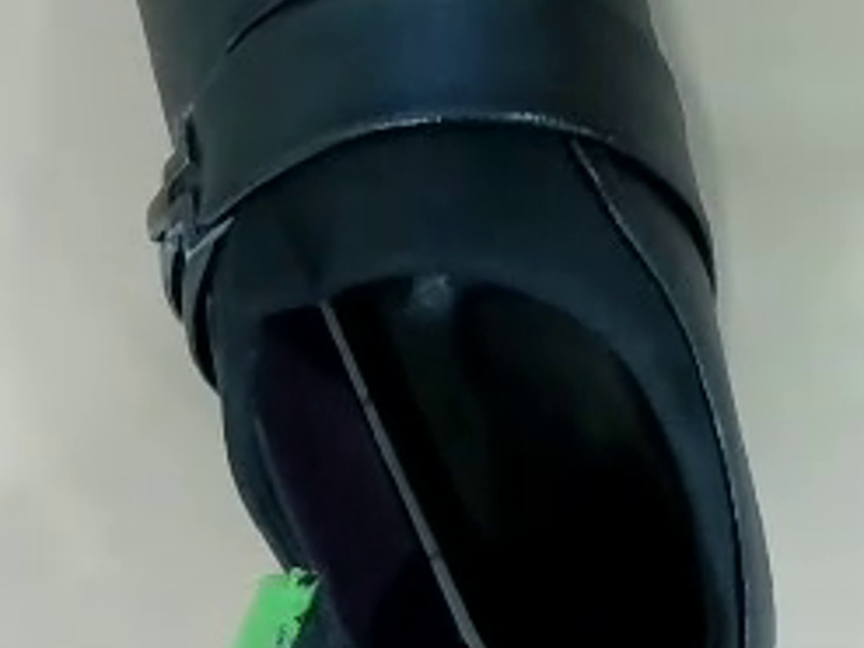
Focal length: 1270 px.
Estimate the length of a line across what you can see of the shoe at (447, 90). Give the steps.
True size ≈ 6.8 cm
Endpoints: (173, 153), (660, 42)
Size in the image = √((660 − 173)² + (153 − 42)²) = 499 px
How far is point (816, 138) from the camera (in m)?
0.24
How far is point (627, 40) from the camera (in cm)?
16.9
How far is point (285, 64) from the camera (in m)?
0.15
